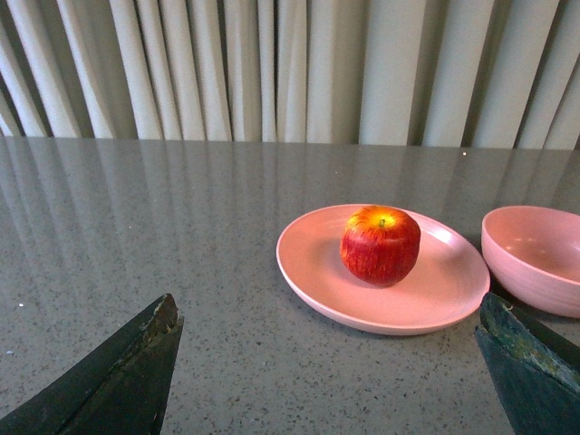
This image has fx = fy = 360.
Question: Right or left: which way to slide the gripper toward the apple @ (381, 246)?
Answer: Right.

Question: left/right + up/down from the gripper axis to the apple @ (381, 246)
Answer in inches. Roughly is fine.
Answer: Right by 3 inches, down by 4 inches.

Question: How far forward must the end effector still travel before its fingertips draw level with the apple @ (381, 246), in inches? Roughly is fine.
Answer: 7 inches.

